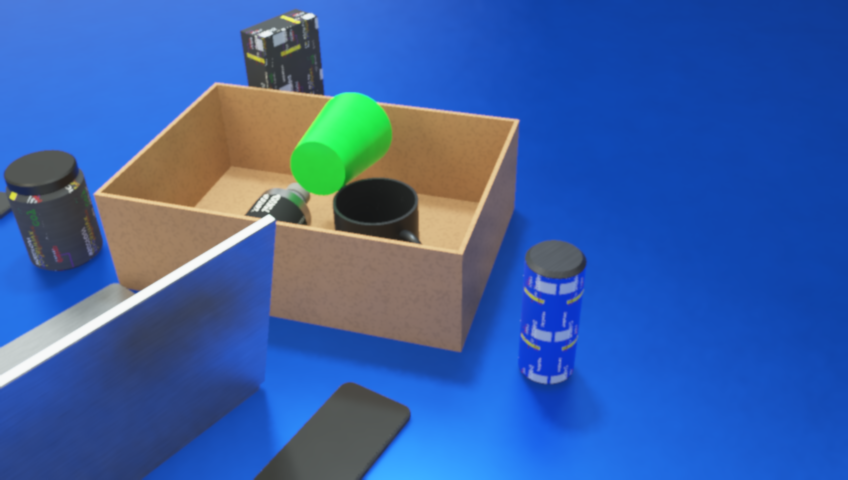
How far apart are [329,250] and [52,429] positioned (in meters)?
0.305

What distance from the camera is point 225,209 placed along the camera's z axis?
1.040m

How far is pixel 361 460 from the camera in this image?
0.722 meters

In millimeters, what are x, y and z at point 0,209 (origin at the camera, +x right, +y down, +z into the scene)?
(-513, -37, 1038)

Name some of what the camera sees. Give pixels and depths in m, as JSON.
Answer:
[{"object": "cup", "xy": [341, 144], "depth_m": 0.868}]

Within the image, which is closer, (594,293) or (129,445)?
(129,445)

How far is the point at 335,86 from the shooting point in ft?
4.305

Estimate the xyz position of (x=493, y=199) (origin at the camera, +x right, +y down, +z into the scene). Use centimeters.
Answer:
(7.2, -4.2, 88.2)

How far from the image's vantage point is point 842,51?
1.385 metres

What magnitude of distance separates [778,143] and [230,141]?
72.7 centimetres

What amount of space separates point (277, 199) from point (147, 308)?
1.193 ft

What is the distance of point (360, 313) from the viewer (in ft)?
2.774

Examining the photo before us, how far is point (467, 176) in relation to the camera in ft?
3.363

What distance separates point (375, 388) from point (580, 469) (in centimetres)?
20.1

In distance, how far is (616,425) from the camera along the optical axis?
75.9 centimetres

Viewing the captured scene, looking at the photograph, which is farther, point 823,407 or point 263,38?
point 263,38

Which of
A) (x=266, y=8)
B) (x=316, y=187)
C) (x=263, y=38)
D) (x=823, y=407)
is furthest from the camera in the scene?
(x=266, y=8)

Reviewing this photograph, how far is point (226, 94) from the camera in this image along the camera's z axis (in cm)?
105.6
